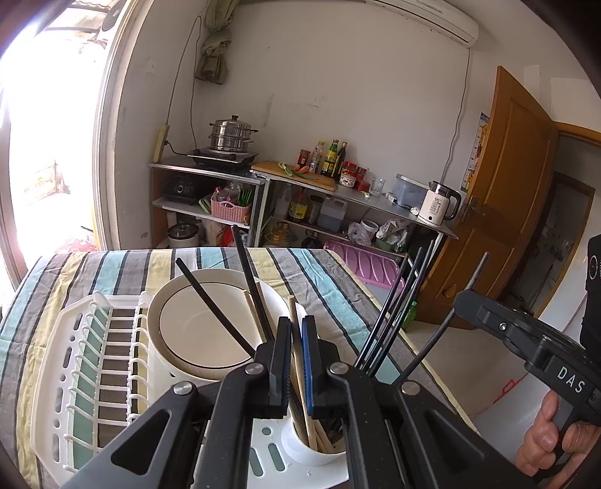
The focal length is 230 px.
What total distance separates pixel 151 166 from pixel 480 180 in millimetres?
1958

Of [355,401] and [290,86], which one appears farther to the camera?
[290,86]

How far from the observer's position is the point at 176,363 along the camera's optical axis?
16.9 cm

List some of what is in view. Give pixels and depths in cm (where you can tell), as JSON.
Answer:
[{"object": "striped cloth", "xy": [330, 278], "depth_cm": 47.9}, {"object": "white dish rack", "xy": [75, 361]}, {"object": "utensil cup", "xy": [319, 451], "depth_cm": 14.0}, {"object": "white bowl", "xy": [203, 324], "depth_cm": 24.0}]

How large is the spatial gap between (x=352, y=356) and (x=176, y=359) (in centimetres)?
24.5

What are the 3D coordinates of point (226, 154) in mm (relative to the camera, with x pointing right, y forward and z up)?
(-391, 1122, 595)

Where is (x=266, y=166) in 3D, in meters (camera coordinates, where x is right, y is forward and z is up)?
(-0.168, 1.171, 0.526)

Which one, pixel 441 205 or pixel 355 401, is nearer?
pixel 355 401

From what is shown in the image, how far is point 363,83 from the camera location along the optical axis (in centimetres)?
114.2

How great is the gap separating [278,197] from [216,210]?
0.411 m

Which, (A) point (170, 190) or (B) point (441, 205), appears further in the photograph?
(A) point (170, 190)

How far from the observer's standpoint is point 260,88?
1231mm

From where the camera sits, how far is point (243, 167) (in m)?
1.229

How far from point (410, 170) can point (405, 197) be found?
0.274 m

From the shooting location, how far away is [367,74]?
1101 millimetres

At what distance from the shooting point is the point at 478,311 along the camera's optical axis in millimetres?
110

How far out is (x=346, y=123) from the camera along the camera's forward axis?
1.299m

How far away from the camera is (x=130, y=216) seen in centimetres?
108.1
